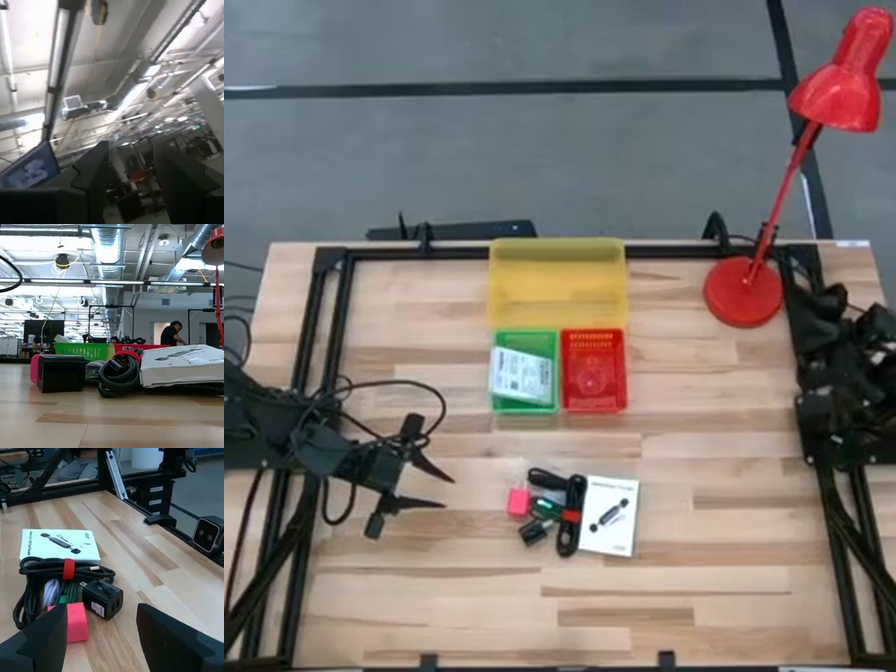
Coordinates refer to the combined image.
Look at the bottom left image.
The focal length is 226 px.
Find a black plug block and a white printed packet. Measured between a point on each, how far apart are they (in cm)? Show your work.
Black plug block: pixel (102, 598), depth ~ 25.0 cm
White printed packet: pixel (59, 546), depth ~ 34.3 cm
Gap across the image ~ 9.0 cm
Depth gap = 34.3 - 25.0 = 9.3 cm
Distance = sqrt(gap across the image**2 + depth gap**2) = sqrt(9.0**2 + 9.3**2) = 12.9 cm
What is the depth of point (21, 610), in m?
0.280
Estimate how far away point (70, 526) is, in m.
0.486
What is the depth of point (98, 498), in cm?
63.1
